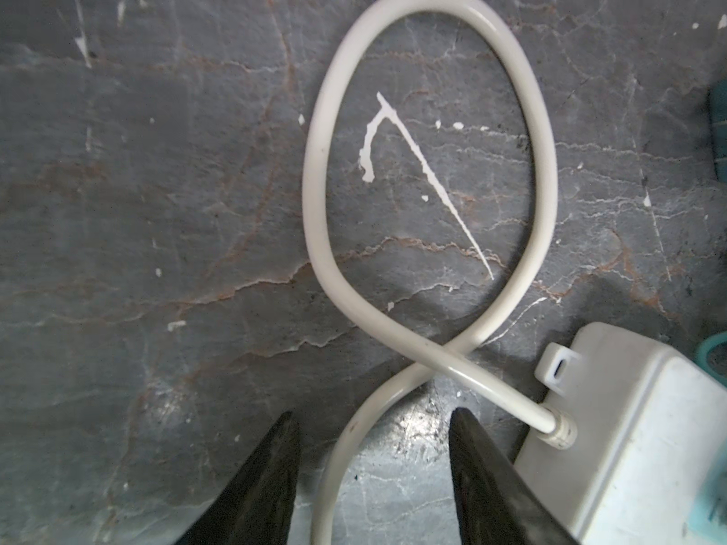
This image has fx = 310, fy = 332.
Input: camera distance: the surface at (505, 179) less than the surface at (143, 109)? (Y/N)
Output: N.
Input: Based on this photo, what's the distance between the surface at (289, 100) and the surface at (143, 109)? In millimetres, please.
Output: ~37 mm.
Input: Based on this photo, what's the distance between the surface at (250, 164) and the surface at (476, 384)? In millimetres, please.
Output: ~93 mm.
Input: What's the 3D distance the surface at (422, 318) to the surface at (685, 438)? In millimetres, please.
Output: ~94 mm.
Input: Need depth of the surface at (685, 438) from the camera. In millimetres, please.
Output: ~99 mm.
